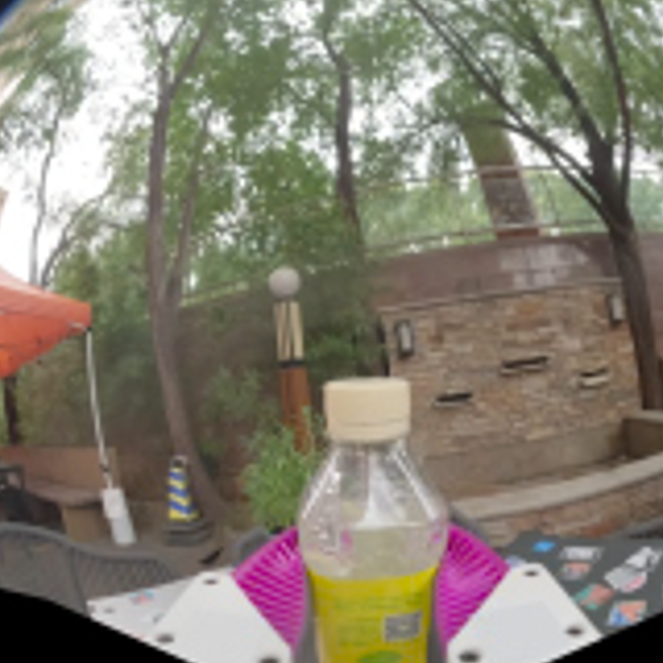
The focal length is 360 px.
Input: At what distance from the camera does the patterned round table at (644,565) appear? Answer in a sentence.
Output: I'd say 0.25 meters.
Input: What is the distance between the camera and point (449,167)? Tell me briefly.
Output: About 3.07 meters from the camera.
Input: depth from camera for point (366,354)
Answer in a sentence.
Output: It's roughly 2.82 meters from the lens.
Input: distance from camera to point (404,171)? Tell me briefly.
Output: 3.14 meters, roughly.
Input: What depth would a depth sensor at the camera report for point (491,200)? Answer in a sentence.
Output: Point (491,200) sits about 2.99 meters away.
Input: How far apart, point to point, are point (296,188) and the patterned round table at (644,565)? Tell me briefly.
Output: Roughly 3.40 meters in a straight line.
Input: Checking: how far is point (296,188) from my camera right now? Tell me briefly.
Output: About 3.15 meters.
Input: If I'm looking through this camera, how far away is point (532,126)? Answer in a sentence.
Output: The depth is 2.80 meters.
